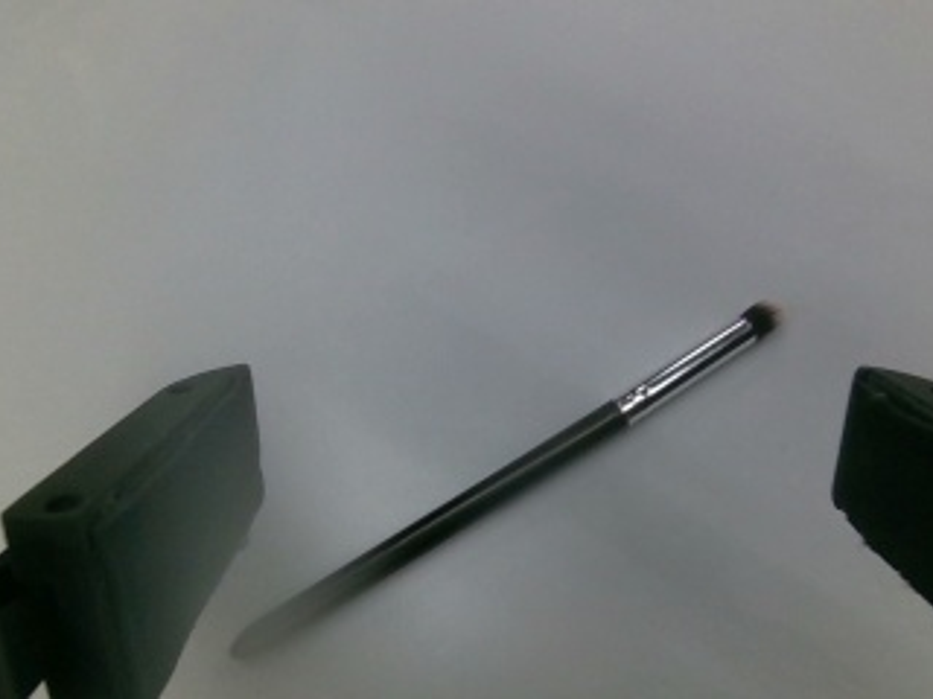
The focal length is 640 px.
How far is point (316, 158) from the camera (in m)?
0.19
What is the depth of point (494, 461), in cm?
15.4
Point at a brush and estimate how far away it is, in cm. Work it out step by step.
Pixel: (529, 467)
Edges: (237, 653), (776, 312)
Size in pixels = √((776 − 237)² + (653 − 312)²) = 638 px
True size ≈ 15.4 cm
Distance = focal length × true size ÷ size in pixels = 640 × 15.4 ÷ 638 = 15.4 cm
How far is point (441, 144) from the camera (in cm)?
19.0
